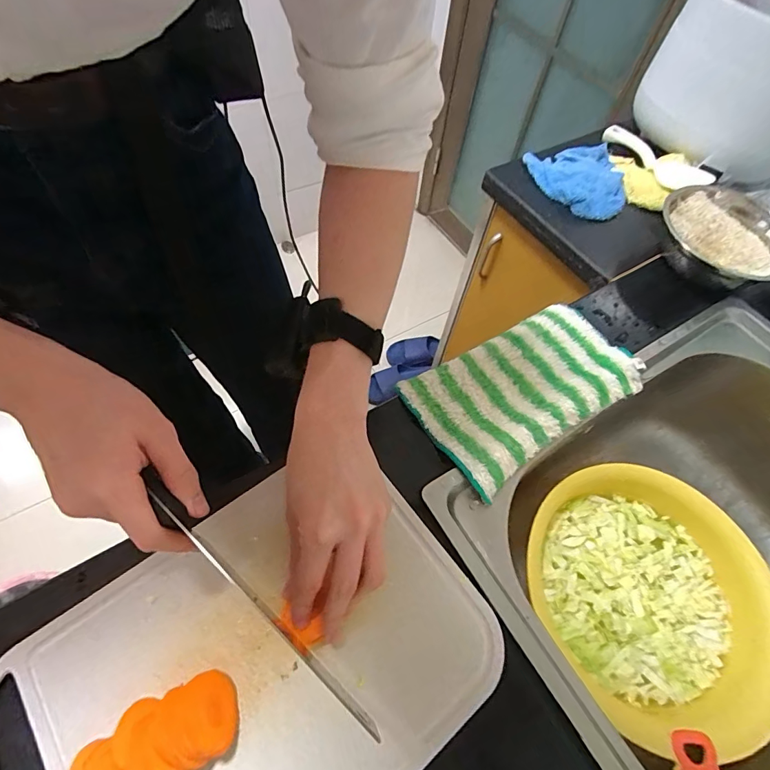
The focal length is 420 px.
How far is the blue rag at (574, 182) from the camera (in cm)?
63.4
